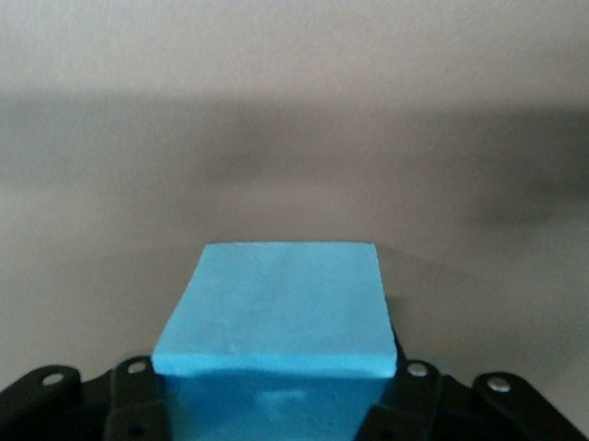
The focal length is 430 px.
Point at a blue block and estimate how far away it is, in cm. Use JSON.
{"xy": [274, 349], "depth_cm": 10.6}
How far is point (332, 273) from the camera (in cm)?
13.5
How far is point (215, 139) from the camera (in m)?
0.14
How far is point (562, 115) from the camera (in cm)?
13.8
